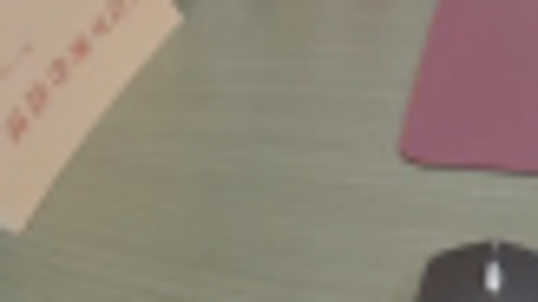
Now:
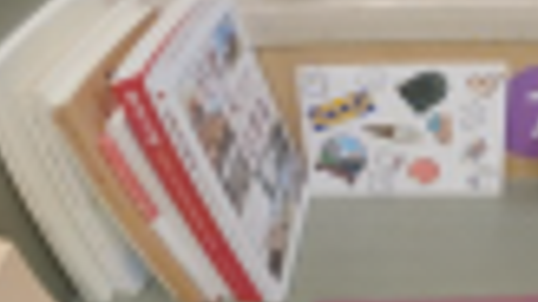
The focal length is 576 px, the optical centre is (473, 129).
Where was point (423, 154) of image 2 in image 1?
out of view
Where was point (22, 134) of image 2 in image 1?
out of view
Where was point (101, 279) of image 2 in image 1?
out of view
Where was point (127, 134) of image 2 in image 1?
out of view
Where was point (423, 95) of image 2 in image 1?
out of view
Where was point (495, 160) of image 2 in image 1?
out of view
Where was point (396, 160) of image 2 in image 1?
out of view
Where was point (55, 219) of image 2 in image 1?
out of view
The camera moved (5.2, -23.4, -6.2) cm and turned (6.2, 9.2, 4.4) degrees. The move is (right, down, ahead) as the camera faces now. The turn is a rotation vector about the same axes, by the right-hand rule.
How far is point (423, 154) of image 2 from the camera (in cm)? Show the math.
In image 1: out of view, so can't triangulate
Depth by eye ≈ 61.5 cm
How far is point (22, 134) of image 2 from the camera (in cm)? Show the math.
In image 1: out of view, so can't triangulate
Depth by eye ≈ 36.0 cm
